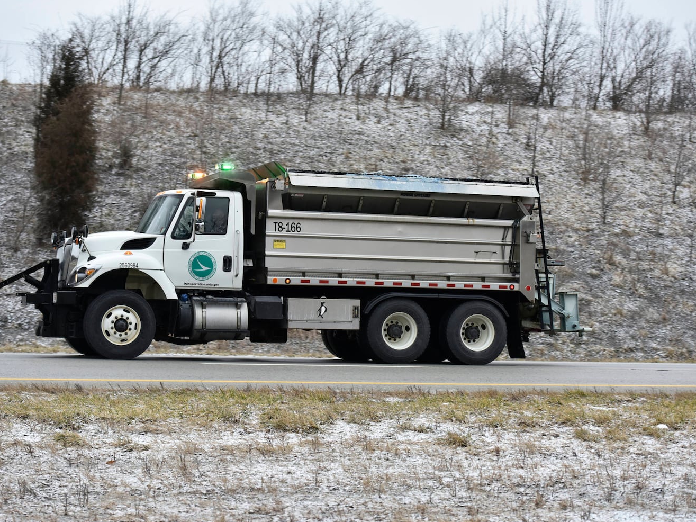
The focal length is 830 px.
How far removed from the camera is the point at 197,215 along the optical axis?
14060 millimetres

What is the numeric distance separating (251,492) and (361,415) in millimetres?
2778

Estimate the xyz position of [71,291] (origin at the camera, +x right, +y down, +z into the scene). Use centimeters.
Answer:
(-445, 50, 1335)

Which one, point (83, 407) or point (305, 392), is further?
point (305, 392)

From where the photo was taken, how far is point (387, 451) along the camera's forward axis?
6.43m

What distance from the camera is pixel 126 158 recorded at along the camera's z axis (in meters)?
28.1

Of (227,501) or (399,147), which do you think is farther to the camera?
(399,147)

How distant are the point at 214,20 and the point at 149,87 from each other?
4.31 metres

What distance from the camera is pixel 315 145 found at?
102 ft

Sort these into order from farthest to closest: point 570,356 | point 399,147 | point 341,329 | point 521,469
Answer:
1. point 399,147
2. point 570,356
3. point 341,329
4. point 521,469

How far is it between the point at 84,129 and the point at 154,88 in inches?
474

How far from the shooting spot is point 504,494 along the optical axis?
5291 millimetres

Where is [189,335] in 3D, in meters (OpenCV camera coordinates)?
(-2.67, 1.26, 14.00)

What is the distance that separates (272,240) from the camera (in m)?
14.3

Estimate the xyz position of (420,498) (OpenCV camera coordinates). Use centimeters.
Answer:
(45, 146, 513)

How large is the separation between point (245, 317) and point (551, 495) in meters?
9.34

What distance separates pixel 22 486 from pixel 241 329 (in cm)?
903

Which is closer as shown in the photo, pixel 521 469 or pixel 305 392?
pixel 521 469

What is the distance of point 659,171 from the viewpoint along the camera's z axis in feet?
110

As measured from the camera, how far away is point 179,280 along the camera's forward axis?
45.9ft

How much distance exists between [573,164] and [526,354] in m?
15.2

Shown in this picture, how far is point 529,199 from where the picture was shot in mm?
15352

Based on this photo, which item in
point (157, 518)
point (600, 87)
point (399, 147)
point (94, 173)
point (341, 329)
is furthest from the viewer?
point (600, 87)
